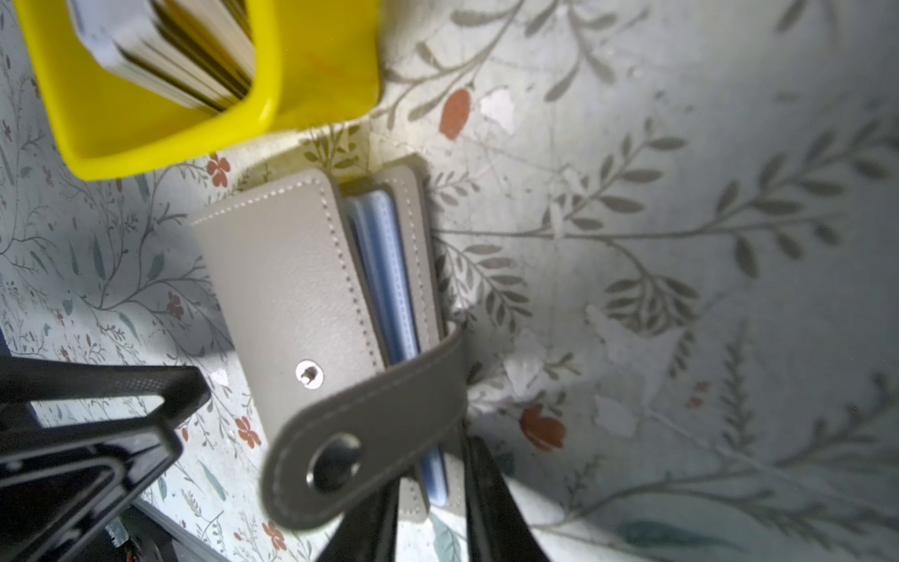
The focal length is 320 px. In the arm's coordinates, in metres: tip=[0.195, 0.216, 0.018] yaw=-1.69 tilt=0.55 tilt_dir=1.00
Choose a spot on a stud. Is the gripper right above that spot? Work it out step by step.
Stud: pixel (310, 375)
Spot straight below the gripper: (434, 448)
Error right in the picture ≈ -0.034 m
Error up in the picture ≈ 0.022 m
Picture right, in the arm's axes = (cos(yaw), sin(yaw)) = (cos(-1.69), sin(-1.69)) = (-0.119, -0.993)
Picture up, in the arm's axes = (-sin(yaw), cos(yaw)) = (0.993, -0.119)
Move = error right · picture right + error up · picture up = -0.034 · (-0.119, -0.993) + 0.022 · (0.993, -0.119) = (0.026, 0.031) m
Goal = tip + move = (0.195, 0.216) + (0.026, 0.031) = (0.221, 0.247) m
Length of the move = √(0.026² + 0.031²) = 0.040 m
Lined up (within 0.02 m)? 0.040 ≥ 0.02, so no
